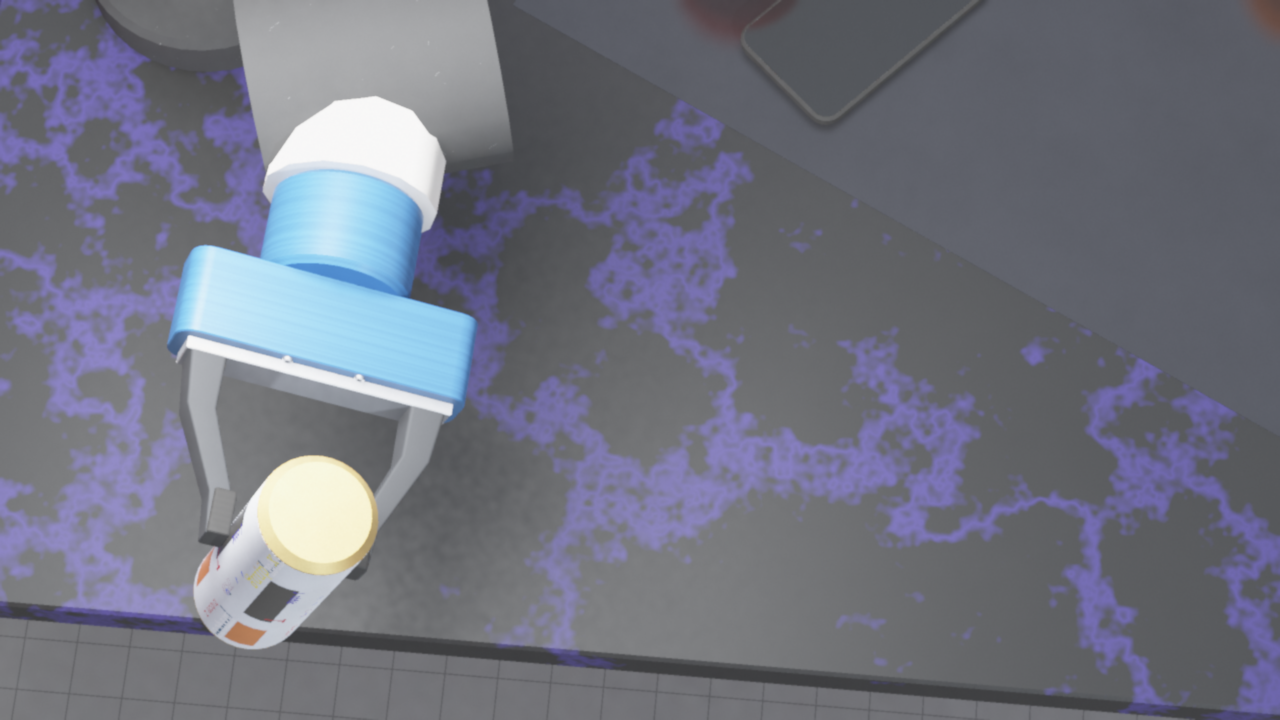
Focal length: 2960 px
> Let me know the depth of the can seen at (286, 552).
A) 125 cm
B) 14 cm
C) 29 cm
D) 60 cm
A
> Let me know the depth of pixel (333, 226).
A) 273 cm
B) 555 cm
C) 134 cm
D) 1127 cm
C
> Let me know the depth of pixel (842, 74).
A) 108 cm
B) 165 cm
B
> Let me know the depth of pixel (632, 381).
A) 160 cm
B) 283 cm
A
> Let me know the depth of pixel (923, 461).
A) 53 cm
B) 92 cm
C) 272 cm
D) 158 cm
D
> Let me know the depth of pixel (263, 203).
A) 336 cm
B) 79 cm
C) 163 cm
D) 690 cm
C
